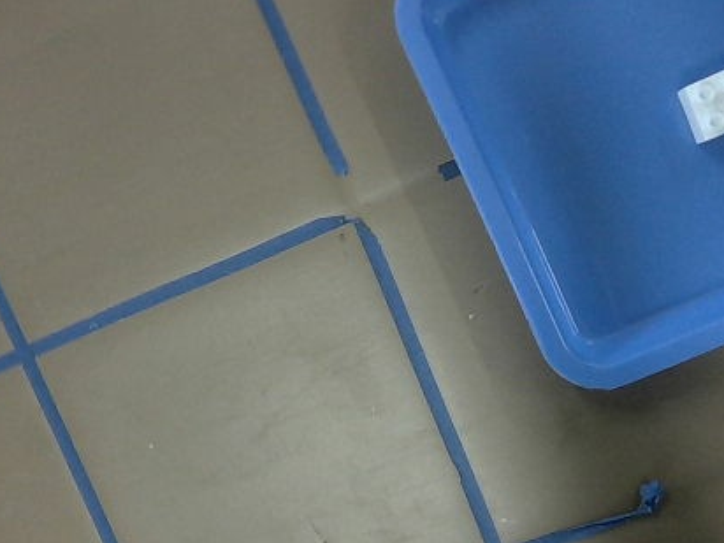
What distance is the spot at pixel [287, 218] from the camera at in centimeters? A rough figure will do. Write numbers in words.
fifty-one centimetres
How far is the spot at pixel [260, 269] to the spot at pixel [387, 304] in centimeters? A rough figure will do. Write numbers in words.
eight centimetres
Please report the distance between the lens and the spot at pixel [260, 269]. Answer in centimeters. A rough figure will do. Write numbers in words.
fifty-one centimetres
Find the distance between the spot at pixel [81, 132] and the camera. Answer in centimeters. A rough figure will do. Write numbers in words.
fifty-three centimetres
